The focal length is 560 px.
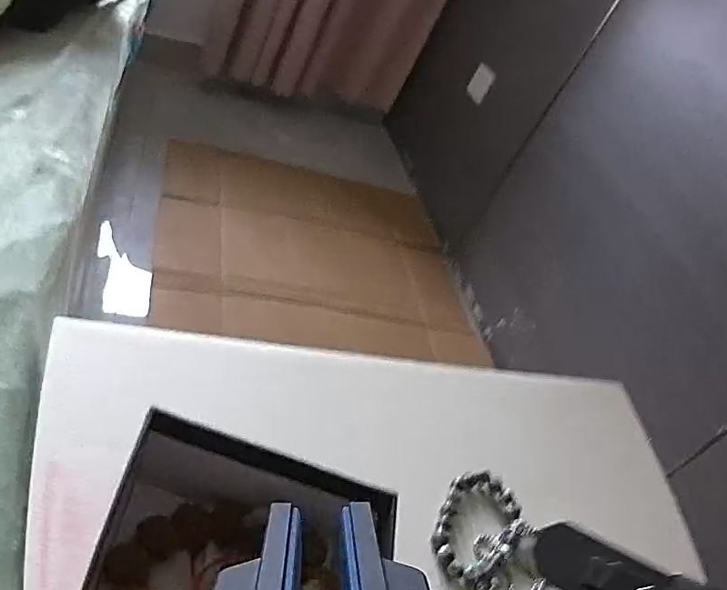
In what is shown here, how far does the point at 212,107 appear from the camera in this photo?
4.686 feet

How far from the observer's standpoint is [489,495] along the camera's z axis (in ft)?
1.007

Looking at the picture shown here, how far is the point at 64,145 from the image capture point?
1.284 feet

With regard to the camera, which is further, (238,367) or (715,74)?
(715,74)

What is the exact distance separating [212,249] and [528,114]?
0.726 m

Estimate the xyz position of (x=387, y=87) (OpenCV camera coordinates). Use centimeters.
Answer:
(8.0, -64.0, 164.2)

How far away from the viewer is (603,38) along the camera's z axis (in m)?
0.957

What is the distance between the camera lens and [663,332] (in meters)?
0.774

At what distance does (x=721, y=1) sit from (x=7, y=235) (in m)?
1.031

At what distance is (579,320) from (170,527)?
87.6cm

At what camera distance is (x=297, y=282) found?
1058mm

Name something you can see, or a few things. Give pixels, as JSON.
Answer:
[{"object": "open black box", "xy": [221, 552]}]

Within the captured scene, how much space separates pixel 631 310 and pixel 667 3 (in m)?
0.575

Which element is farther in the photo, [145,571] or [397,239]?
[397,239]

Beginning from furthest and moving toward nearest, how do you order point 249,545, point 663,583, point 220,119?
point 220,119 > point 249,545 > point 663,583

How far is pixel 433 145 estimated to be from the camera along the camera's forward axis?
1483 mm

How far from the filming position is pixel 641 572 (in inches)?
4.87

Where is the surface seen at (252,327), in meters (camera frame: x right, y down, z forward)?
(-0.186, 0.054, 0.929)
